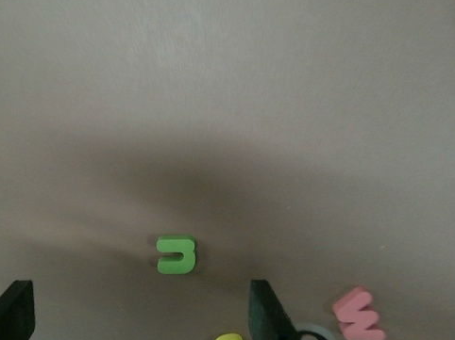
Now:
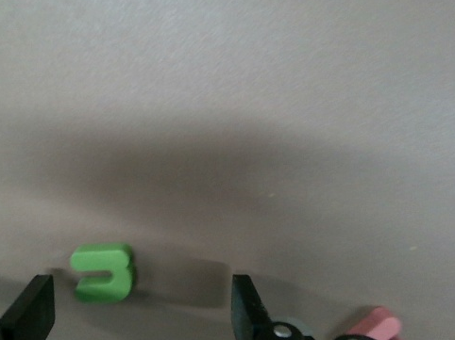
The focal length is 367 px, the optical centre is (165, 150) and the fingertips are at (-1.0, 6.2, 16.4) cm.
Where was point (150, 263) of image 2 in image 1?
[208, 248]
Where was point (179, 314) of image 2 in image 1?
[225, 284]
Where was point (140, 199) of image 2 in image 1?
[203, 206]
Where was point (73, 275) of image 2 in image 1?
[154, 255]
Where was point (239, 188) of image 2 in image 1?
[267, 203]
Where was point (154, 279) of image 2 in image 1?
[210, 259]
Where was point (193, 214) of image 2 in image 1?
[237, 218]
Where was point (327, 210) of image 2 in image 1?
[325, 219]
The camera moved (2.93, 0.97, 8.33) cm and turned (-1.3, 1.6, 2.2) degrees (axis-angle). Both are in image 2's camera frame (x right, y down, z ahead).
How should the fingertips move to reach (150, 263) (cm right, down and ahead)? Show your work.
Same point in image 1: (208, 248)
Lens distortion: small
With the camera's turn undone = (208, 248) rotated by (1.3, -1.6, -2.2) degrees = (201, 237)
Parallax in x = 201 − 150 = 51 px
Pixels from centre = 201 − 165 = 36 px
Depth = (focal length × move right − pixels from centre × move ahead) / parallax = (367 × 2.93 − 36 × 8.33) / 51 = (1075.31 − 299.88) / 51 = 775.43 / 51 = 15.2 cm
Right of the camera = (x − centre x) × depth / focal length = (150 − 165) × 15.2 / 367 = -0.6 cm
Down from the camera = (y − centre y) × depth / focal length = (263 − 150) × 15.2 / 367 = 4.7 cm
From the fingertips = (right, down, depth) − fingertips = (-0.6, 4.7, 15.2) − (-1.0, 6.2, 16.4) = (0.4, -1.5, -1.2) cm
Would closing now pinch that exact spot? maybe
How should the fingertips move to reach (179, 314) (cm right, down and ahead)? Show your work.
Same point in image 1: (225, 284)
Lens distortion: small
With the camera's turn undone = (225, 284) rotated by (1.3, -1.6, -2.2) degrees = (219, 272)
Parallax in y = 272 − 314 = -42 px
Pixels from centre = 272 − 150 = 122 px
Depth = (focal length × move down − pixels from centre × move ahead) / parallax = (367 × 0.97 − 122 × 8.33) / (-42) = (355.99 − 1016.26) / (-42) = -660.27 / (-42) = 15.7 cm
Right of the camera = (x − centre x) × depth / focal length = (179 − 165) × 15.7 / 367 = 0.6 cm
Down from the camera = (y − centre y) × depth / focal length = (314 − 150) × 15.7 / 367 = 7.0 cm
From the fingertips = (right, down, depth) − fingertips = (0.6, 7.0, 15.7) − (-1.0, 6.2, 16.4) = (1.6, 0.8, -0.7) cm
Would closing now pinch that exact spot? yes
